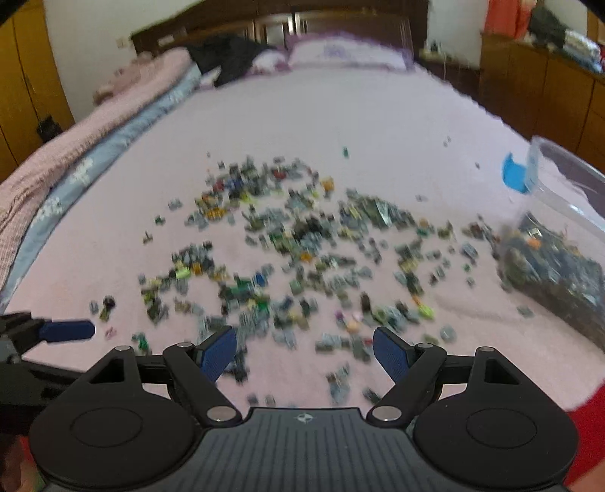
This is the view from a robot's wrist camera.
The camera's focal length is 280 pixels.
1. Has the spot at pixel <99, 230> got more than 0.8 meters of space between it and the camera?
no
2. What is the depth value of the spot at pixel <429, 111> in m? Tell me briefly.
0.699 meters from the camera.
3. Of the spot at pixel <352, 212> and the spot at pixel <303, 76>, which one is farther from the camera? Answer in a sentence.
The spot at pixel <303, 76> sits farther back.
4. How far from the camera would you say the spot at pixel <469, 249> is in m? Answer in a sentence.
I'd say 0.317 meters.
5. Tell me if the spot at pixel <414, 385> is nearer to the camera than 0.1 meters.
yes
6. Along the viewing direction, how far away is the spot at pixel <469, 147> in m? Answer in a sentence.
The spot at pixel <469, 147> sits about 0.531 meters away.
